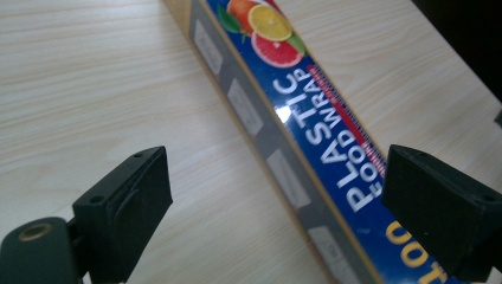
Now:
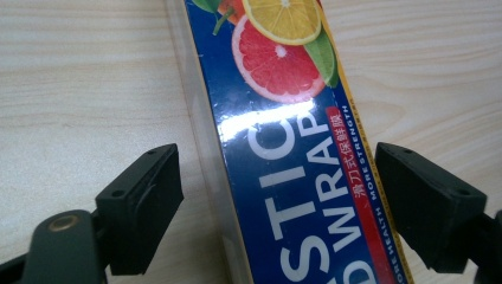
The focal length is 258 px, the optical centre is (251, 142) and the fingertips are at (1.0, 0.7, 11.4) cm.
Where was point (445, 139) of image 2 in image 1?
[381, 90]
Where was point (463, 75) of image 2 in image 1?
[381, 49]
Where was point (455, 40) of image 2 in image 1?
[370, 29]
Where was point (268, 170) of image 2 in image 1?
[287, 98]
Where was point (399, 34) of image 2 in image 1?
[335, 31]
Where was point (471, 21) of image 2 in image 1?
[377, 15]
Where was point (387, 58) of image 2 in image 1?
[332, 47]
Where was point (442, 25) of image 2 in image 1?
[359, 21]
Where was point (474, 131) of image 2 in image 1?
[396, 84]
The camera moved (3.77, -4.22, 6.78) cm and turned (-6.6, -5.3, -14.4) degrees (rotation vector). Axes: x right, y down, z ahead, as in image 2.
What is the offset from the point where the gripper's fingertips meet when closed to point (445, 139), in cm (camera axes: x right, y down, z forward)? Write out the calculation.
In image 1: (381, 90)
Lens distortion: small
Without the rotation = (381, 90) rotated by (6.6, 5.3, 14.4) degrees = (430, 95)
Parallax in y = 95 − 139 = -44 px
Pixels from centre = 95 − 142 = -47 px
Depth = (focal length × move down − pixels from centre × move ahead) / parallax = (258 × (-4.22) − (-47) × 6.78) / (-44) = (-1088.76 − (-318.66)) / (-44) = -770.1 / (-44) = 17.5 cm
Right of the camera ≈ 13.4 cm
Down from the camera ≈ -0.2 cm
Offset = (right, down, depth) − fingertips = (13.4, -0.2, 17.5) − (1.0, 0.7, 11.4) = (12.4, -0.9, 6.1) cm
If I closed now, would that point be between the fingertips? no
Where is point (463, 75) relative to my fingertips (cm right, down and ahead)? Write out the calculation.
In image 1: (381, 49)
Lens distortion: small
Without the rotation = (381, 49) rotated by (6.6, 5.3, 14.4) degrees = (444, 50)
Parallax in y = 50 − 75 = -25 px
Pixels from centre = 50 − 142 = -92 px
Depth = (focal length × move down − pixels from centre × move ahead) / parallax = (258 × (-4.22) − (-92) × 6.78) / (-25) = (-1088.76 − (-623.76)) / (-25) = -465 / (-25) = 18.6 cm
Right of the camera ≈ 15.5 cm
Down from the camera ≈ -4.9 cm
Offset = (right, down, depth) − fingertips = (15.5, -4.9, 18.6) − (1.0, 0.7, 11.4) = (14.5, -5.6, 7.2) cm
If I closed now, would that point be between the fingertips? no
